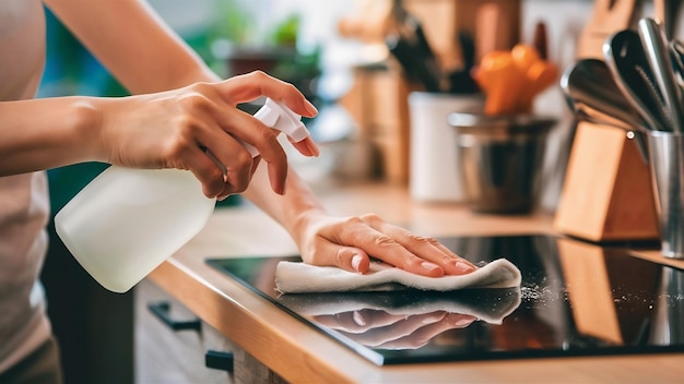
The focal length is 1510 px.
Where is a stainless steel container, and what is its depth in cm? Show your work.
Position in the image: (669, 188)
Edges: (662, 131), (674, 258)
Size in the image = sqrt((674 - 662)^2 + (258 - 131)^2) = 128 px
True size ≈ 14.2 cm
Distance = focal length * true size / size in the image = 1510 * 14.2 / 128 = 167.5 cm
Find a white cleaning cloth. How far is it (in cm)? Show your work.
Position in the image: (389, 278)
Edges: (275, 278), (520, 278)
Size in the image = 520 - 275 = 245 px
True size ≈ 23.7 cm
Distance = focal length * true size / size in the image = 1510 * 23.7 / 245 = 146.1 cm
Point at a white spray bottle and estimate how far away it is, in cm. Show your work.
Position in the image: (144, 213)
Edges: (74, 256), (299, 117)
Size in the image = sqrt((299 - 74)^2 + (256 - 117)^2) = 264 px
True size ≈ 24.8 cm
Distance = focal length * true size / size in the image = 1510 * 24.8 / 264 = 141.8 cm
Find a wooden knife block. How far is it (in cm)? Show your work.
Position in the image: (606, 189)
Edges: (591, 123), (616, 239)
Size in the image = sqrt((616 - 591)^2 + (239 - 123)^2) = 119 px
True size ≈ 14.5 cm
Distance = focal length * true size / size in the image = 1510 * 14.5 / 119 = 184.0 cm
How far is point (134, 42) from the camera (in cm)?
174.9
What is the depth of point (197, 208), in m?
1.443
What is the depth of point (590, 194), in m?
1.887
